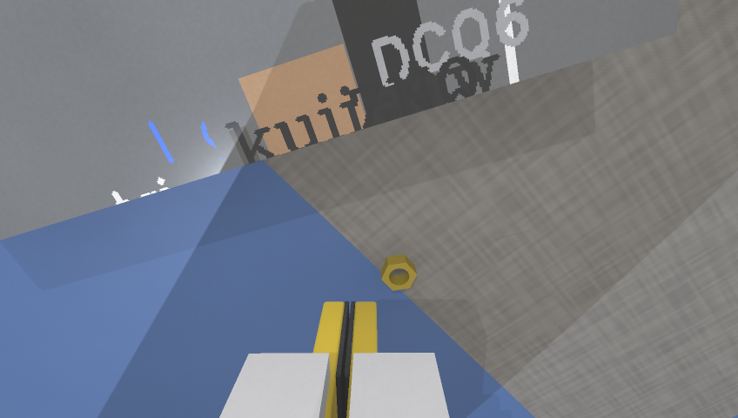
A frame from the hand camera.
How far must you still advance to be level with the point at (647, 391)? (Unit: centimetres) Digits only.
2.8
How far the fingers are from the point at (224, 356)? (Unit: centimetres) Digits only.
6.0
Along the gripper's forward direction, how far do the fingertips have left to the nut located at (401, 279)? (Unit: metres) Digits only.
0.018
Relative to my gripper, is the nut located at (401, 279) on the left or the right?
right
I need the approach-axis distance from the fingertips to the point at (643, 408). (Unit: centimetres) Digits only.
3.0
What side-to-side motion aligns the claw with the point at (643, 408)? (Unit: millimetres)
right 115
